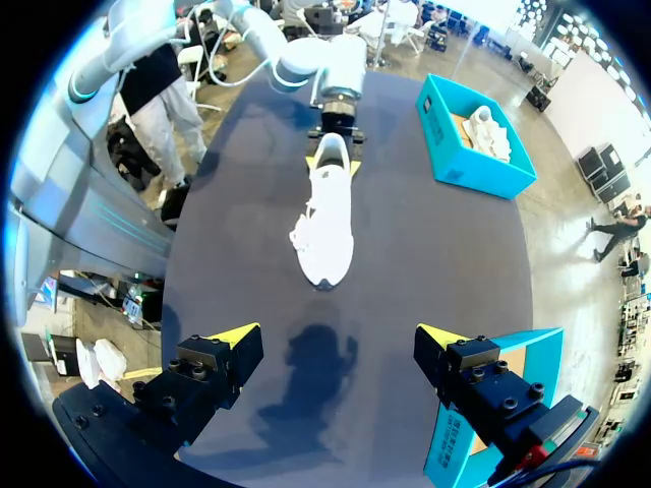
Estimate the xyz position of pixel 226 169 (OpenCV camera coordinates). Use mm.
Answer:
(-294, -209, 471)

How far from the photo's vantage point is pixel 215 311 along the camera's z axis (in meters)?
0.374

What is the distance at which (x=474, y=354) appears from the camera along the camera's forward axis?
6.5cm

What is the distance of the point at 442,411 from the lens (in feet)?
1.055

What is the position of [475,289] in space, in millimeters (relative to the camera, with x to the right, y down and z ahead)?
(319, 92, 426)

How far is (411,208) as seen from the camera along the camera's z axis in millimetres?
471

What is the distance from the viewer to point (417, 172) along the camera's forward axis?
19.85 inches

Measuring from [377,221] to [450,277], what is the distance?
0.674ft

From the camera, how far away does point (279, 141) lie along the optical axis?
505 millimetres

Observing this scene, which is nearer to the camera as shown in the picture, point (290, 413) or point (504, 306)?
point (290, 413)

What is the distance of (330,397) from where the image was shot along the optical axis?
345 millimetres

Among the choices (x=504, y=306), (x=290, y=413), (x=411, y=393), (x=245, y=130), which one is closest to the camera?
(x=290, y=413)

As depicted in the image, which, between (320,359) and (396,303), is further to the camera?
(396,303)

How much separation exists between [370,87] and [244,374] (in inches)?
33.84

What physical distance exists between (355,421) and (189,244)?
1.734 ft

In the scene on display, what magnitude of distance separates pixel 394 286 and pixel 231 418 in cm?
45.9

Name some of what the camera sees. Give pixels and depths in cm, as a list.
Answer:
- shoe (328, 218): 36.0 cm

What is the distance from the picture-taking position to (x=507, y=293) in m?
0.427
